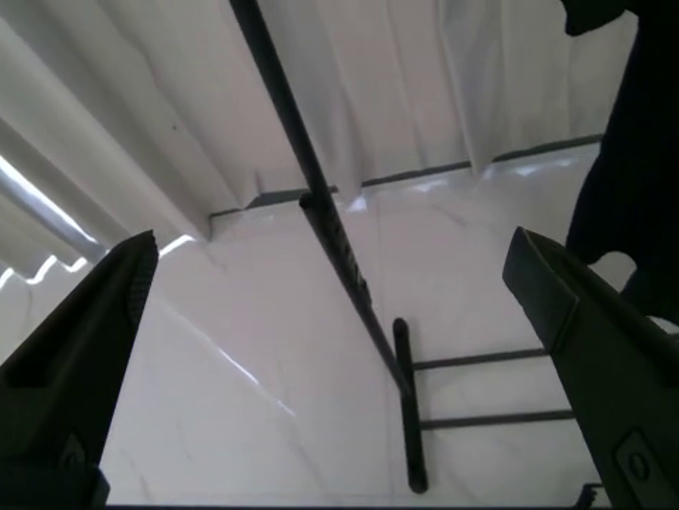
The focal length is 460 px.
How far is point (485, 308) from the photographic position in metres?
1.197

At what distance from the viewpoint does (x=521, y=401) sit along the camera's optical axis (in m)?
1.056

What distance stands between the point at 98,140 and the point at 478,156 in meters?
1.077

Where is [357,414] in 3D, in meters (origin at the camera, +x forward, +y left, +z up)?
(1.128, -0.041, -0.392)

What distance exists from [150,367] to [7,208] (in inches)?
27.96

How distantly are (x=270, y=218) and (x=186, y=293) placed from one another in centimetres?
37.9

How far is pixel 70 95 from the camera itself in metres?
1.055

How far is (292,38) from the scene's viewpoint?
1103 millimetres

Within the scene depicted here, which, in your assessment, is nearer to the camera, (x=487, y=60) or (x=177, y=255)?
(x=487, y=60)

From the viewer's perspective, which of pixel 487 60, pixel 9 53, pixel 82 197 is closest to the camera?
pixel 9 53

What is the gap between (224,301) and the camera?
4.642 ft

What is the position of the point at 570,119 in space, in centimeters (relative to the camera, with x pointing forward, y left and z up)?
(133.4, -63.9, 37.6)

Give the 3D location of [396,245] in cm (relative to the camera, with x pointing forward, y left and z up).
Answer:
(136.8, -16.4, 2.6)

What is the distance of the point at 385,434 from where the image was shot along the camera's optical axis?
1.087 metres

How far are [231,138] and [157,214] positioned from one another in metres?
0.367

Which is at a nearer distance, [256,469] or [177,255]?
[256,469]

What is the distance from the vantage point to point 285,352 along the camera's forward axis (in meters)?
1.268

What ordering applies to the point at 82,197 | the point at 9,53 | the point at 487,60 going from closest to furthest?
the point at 9,53 < the point at 487,60 < the point at 82,197

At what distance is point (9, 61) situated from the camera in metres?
0.995

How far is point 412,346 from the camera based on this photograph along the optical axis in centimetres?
119.1

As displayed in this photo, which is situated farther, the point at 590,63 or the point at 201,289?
the point at 201,289

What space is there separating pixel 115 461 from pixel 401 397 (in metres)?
0.807

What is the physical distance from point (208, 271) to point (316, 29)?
81.2 centimetres
